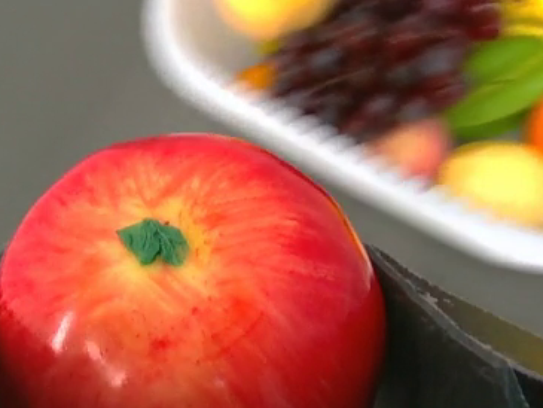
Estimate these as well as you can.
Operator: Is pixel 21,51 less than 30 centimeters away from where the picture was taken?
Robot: No.
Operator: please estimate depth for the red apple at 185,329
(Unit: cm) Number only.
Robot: 9.1
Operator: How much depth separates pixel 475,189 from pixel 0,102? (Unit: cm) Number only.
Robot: 17.5
